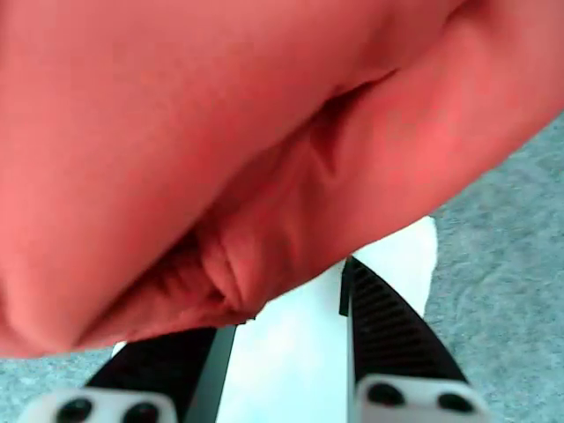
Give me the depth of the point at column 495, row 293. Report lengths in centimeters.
16.9 cm.
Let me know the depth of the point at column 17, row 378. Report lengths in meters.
0.221 m.
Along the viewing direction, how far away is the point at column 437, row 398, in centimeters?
7.5 cm.
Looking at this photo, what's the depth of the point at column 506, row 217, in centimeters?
15.0 cm.
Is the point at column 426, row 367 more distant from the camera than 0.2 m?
No.
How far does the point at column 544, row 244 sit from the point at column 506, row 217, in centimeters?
2.1 cm.
